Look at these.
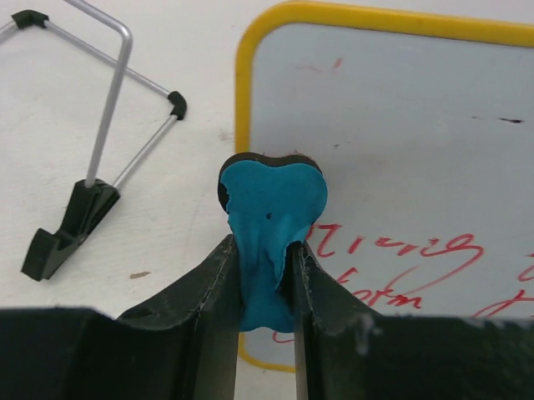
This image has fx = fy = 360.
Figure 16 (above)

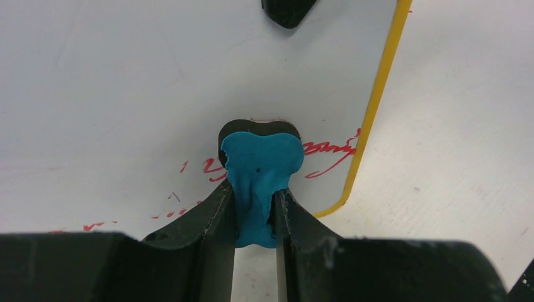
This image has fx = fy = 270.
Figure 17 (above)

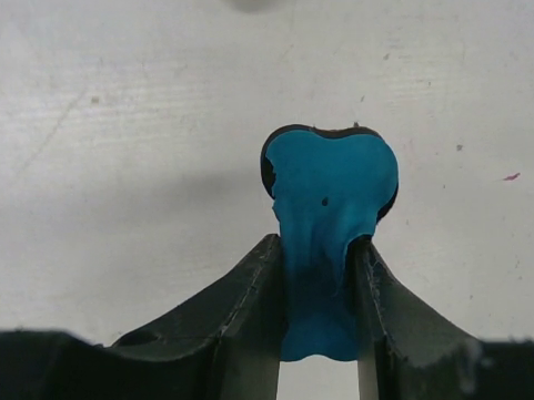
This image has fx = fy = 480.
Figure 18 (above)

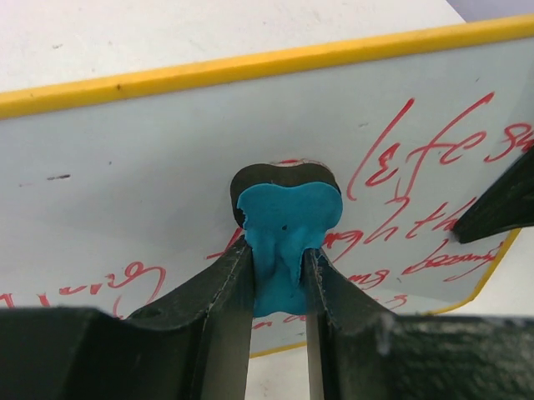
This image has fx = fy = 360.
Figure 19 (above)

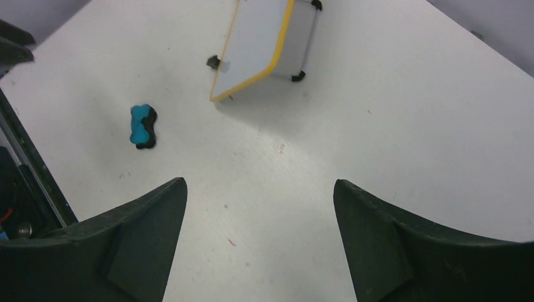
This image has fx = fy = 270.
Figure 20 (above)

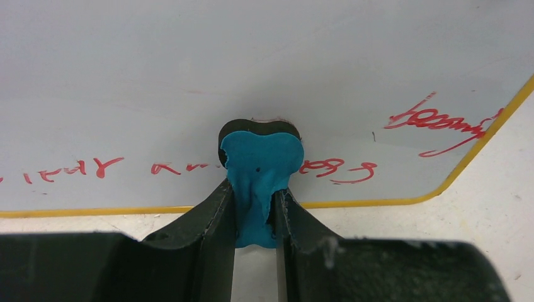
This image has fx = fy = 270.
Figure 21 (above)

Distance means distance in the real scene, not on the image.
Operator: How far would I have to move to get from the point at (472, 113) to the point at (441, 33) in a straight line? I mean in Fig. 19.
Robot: That's roughly 3.7 cm.
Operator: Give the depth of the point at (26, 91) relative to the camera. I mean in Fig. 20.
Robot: I'd estimate 56.3 cm.
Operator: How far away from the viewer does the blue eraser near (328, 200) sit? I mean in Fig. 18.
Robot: It's roughly 13.0 cm from the lens.
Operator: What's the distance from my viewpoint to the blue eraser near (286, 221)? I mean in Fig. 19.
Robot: Estimated at 12.4 cm.
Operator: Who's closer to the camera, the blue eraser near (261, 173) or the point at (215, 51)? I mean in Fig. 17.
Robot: That would be the point at (215, 51).
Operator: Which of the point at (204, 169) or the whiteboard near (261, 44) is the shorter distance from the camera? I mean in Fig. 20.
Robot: The whiteboard near (261, 44), it seems.
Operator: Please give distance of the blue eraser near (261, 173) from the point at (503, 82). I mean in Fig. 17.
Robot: 29.5 cm or so.
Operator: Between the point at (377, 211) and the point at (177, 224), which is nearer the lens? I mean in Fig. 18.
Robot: It's the point at (377, 211).
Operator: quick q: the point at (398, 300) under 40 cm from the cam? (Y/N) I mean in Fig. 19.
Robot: Y
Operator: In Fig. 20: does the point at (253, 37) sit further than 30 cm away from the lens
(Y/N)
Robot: Y
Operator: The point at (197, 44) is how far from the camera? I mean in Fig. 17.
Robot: The point at (197, 44) sits about 9.6 cm away.
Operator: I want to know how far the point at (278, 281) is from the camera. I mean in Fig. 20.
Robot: Estimated at 40.5 cm.
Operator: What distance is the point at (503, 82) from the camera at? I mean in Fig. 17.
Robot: 27.1 cm, roughly.
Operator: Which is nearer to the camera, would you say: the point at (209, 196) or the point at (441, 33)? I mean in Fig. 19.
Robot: It's the point at (441, 33).
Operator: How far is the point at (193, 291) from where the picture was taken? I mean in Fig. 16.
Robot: The point at (193, 291) sits about 8.9 cm away.
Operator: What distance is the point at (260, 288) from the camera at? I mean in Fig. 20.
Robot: Close to 40.6 cm.
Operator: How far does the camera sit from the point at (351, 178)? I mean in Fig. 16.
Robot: Around 14.2 cm.
